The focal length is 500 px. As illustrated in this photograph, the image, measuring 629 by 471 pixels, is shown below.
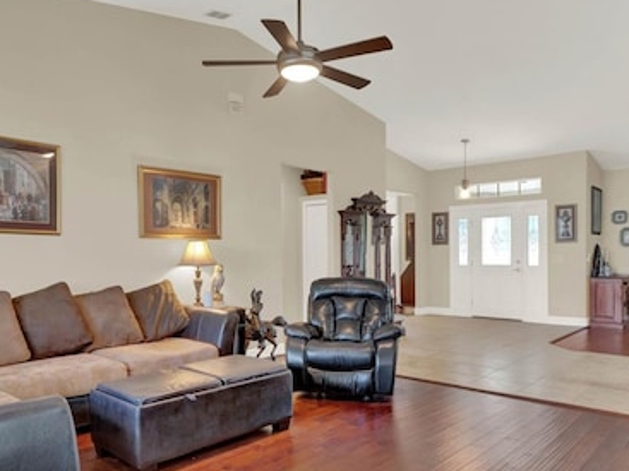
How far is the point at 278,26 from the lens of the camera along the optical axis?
10.0 feet

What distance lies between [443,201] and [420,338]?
3.52 metres

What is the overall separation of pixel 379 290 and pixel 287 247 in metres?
2.38

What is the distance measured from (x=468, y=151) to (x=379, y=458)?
22.0 feet

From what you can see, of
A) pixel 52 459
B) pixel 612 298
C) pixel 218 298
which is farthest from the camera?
pixel 612 298

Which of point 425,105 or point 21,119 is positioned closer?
point 21,119

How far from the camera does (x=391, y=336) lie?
4029 millimetres

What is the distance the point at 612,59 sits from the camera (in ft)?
17.3

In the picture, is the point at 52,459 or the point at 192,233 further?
the point at 192,233

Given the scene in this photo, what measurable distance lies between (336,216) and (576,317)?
4529mm

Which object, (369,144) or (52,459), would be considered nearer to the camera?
(52,459)

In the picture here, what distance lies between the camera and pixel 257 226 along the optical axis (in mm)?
5564

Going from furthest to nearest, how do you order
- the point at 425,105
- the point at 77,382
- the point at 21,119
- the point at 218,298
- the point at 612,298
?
1. the point at 612,298
2. the point at 425,105
3. the point at 218,298
4. the point at 21,119
5. the point at 77,382

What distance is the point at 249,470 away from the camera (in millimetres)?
2681

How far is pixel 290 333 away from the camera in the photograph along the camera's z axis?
4209mm

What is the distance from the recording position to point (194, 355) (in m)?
3.83

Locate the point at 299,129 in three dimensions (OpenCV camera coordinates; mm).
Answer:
(-191, -1251, 6065)

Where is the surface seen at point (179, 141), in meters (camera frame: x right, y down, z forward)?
(-1.32, -0.91, 4.90)

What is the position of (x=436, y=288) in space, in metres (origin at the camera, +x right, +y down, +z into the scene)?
(2.33, 1.04, 9.73)

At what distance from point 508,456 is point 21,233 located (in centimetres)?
374

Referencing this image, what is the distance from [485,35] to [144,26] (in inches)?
127

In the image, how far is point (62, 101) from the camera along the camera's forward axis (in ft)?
13.5

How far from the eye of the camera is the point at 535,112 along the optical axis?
266 inches
